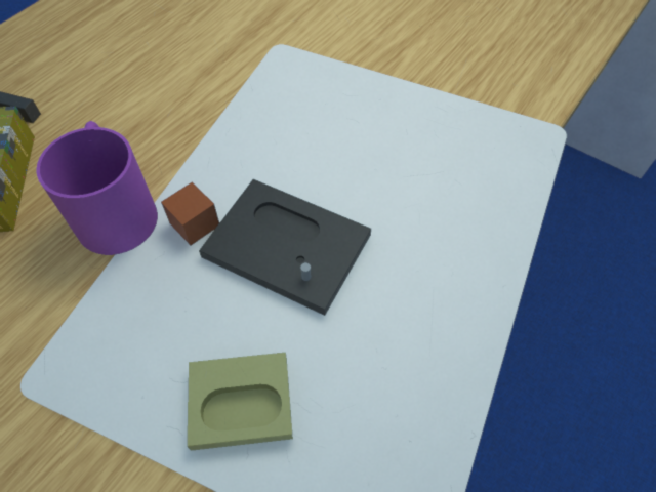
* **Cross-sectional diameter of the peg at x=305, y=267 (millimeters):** 9 millimetres
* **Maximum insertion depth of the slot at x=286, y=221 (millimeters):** 6 millimetres
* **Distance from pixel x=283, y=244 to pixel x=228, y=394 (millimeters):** 153 millimetres
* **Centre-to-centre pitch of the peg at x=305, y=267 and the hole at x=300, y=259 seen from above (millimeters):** 20 millimetres
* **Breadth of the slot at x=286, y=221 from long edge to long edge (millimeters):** 30 millimetres
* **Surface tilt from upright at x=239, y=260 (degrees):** 90°
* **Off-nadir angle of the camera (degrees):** 32°
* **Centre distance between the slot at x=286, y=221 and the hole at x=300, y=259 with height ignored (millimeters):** 47 millimetres
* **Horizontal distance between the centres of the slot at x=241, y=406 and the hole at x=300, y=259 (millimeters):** 151 millimetres
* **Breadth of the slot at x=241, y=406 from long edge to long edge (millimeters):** 36 millimetres
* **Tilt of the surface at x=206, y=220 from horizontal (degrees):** 90°
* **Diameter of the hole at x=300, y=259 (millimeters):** 9 millimetres
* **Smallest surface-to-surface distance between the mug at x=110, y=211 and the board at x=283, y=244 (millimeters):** 61 millimetres
